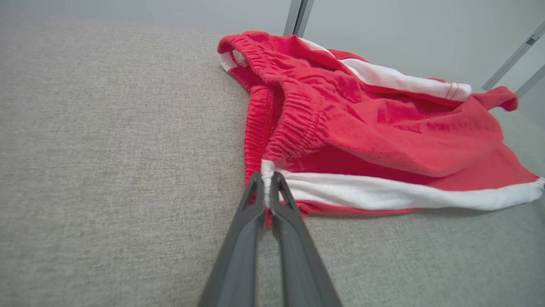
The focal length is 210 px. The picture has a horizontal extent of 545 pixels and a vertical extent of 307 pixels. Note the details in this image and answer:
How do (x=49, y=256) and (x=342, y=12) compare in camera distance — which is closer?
(x=49, y=256)

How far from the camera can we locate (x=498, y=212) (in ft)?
0.575

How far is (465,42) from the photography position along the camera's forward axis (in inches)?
30.11

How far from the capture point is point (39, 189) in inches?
3.92

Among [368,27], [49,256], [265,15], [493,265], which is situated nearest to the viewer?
[49,256]

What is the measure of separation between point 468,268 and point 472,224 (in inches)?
1.68

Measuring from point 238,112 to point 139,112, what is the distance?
0.070 m

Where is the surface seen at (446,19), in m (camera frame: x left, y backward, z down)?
(-0.605, -0.683, -0.497)

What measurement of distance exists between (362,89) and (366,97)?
0.016 metres

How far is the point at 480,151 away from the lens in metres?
0.163

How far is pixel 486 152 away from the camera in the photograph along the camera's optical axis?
0.542ft

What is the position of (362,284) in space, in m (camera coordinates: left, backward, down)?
(-0.049, -0.110, 0.065)

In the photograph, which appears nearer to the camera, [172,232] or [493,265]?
[172,232]

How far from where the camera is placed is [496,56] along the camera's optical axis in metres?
0.837

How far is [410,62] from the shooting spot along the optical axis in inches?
31.07

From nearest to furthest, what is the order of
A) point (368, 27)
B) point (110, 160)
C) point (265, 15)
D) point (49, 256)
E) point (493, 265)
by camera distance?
point (49, 256)
point (110, 160)
point (493, 265)
point (265, 15)
point (368, 27)

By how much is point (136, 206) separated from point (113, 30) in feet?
0.823

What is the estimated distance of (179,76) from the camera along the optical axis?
0.605 feet

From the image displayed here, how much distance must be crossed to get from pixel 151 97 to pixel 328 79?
0.141 meters

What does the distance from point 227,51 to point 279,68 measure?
0.189 ft

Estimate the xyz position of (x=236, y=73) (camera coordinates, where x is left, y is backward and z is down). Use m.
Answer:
(0.035, -0.198, -0.085)

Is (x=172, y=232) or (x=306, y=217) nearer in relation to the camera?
(x=172, y=232)

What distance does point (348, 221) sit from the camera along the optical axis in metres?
0.130
